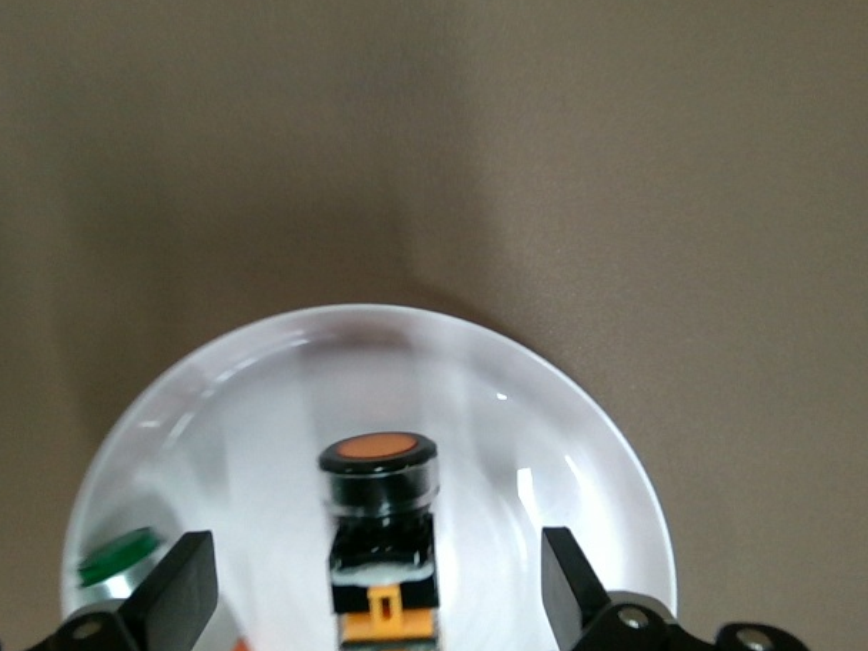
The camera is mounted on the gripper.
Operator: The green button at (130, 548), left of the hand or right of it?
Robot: left
